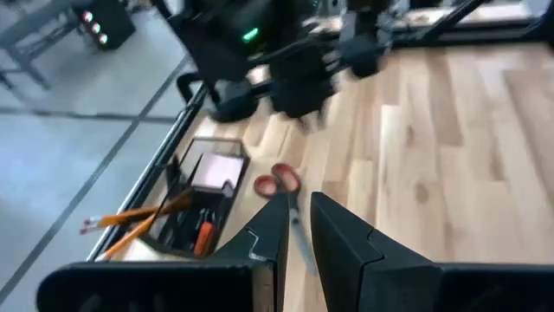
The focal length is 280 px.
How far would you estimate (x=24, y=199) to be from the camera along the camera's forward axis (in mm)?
1874

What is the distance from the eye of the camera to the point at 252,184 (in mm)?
499

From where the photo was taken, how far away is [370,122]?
0.539m

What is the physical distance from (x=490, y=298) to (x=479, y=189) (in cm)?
46.4

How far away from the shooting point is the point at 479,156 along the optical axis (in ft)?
1.464

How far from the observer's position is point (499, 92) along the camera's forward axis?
52.5cm

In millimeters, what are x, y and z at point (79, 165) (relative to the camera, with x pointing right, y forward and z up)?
(-1441, 2006, -49)

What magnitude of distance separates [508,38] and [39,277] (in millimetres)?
2153

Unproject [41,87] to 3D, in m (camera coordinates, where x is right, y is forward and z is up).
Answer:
(-2.484, 2.900, 0.744)

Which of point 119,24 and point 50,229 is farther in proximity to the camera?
point 119,24

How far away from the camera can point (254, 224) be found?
0.251ft

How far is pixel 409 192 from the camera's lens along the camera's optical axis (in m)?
0.431

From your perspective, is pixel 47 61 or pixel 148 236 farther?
pixel 47 61

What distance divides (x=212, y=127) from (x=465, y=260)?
506 millimetres

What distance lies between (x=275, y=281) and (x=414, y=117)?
0.542 m

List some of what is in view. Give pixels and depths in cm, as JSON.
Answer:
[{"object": "organizer", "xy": [202, 204], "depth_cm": 47.0}]

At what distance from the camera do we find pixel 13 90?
2943mm

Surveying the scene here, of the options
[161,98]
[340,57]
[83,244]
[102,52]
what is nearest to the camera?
[340,57]
